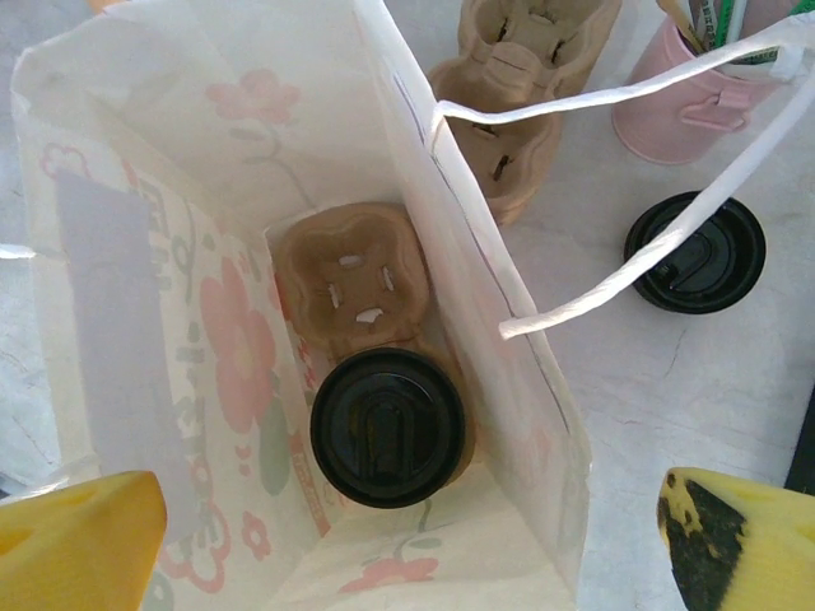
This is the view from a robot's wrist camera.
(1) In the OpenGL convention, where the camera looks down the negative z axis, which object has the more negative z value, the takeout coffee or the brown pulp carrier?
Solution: The brown pulp carrier
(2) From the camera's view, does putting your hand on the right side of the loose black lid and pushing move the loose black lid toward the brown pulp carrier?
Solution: Yes
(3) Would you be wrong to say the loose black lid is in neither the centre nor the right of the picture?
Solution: Yes
